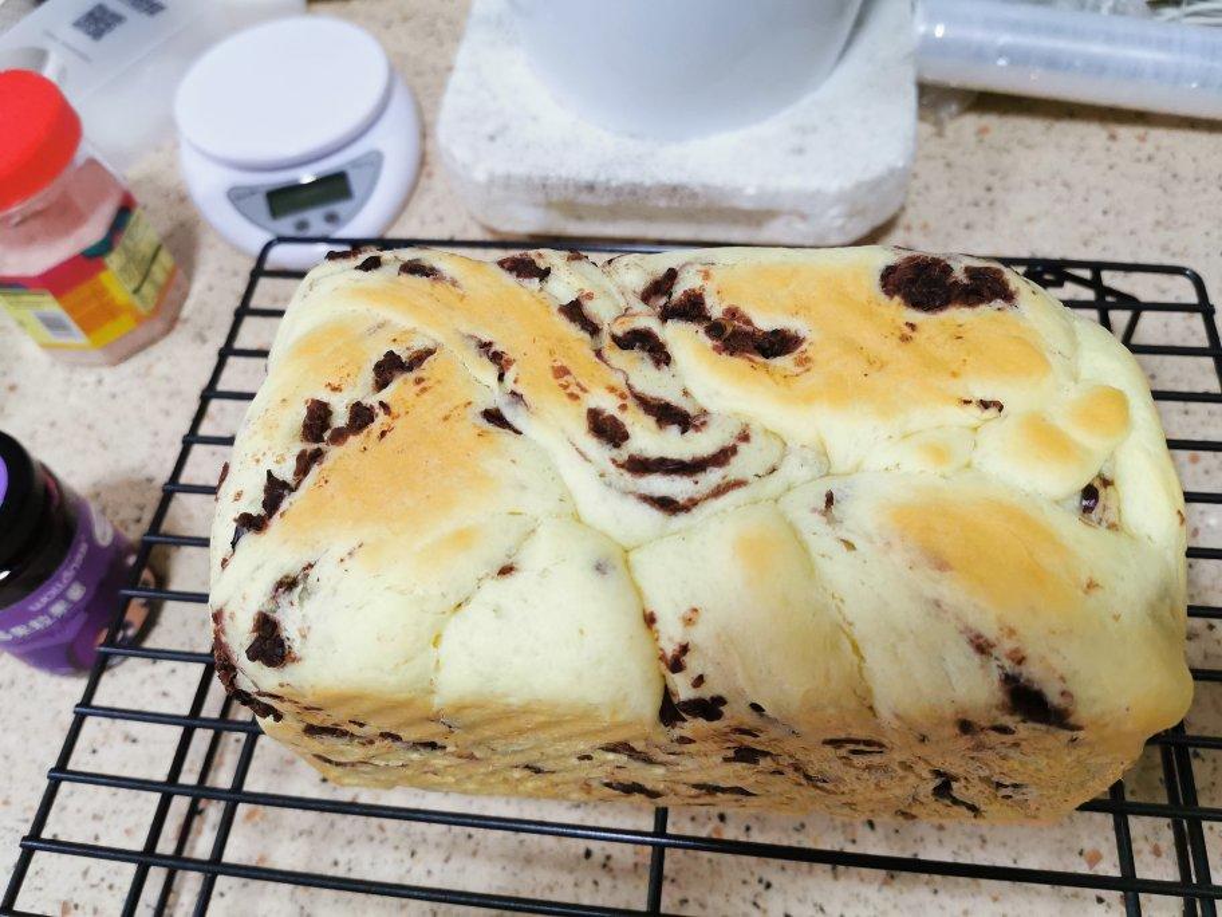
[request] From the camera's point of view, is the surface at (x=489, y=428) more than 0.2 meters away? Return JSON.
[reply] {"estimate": true}
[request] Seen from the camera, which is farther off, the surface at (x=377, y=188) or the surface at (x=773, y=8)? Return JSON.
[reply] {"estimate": "surface at (x=377, y=188)"}
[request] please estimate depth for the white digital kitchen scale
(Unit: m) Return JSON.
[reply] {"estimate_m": 0.764}
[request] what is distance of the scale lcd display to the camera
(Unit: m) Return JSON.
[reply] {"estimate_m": 0.782}
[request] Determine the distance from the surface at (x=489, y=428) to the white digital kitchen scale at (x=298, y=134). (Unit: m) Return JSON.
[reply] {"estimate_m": 0.330}
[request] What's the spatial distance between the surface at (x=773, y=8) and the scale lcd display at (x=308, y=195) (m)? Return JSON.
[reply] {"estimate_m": 0.303}
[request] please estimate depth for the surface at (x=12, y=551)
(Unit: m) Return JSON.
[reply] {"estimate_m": 0.604}
